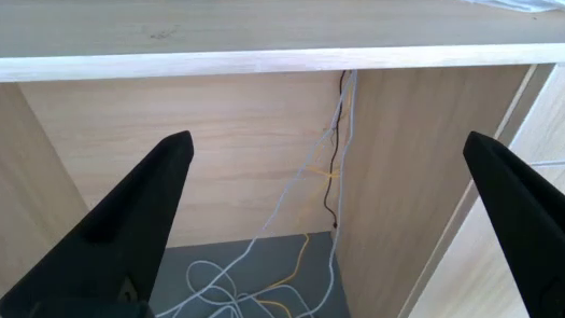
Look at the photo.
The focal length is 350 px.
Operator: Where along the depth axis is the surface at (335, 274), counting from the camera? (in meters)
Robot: 1.14 m
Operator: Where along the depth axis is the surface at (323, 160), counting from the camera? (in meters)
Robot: 1.00 m
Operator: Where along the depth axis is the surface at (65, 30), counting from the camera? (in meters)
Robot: 0.30 m
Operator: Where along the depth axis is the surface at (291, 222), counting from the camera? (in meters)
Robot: 1.20 m
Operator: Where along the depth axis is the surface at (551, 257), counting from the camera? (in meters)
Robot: 0.08 m
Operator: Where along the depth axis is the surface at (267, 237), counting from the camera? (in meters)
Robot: 1.23 m
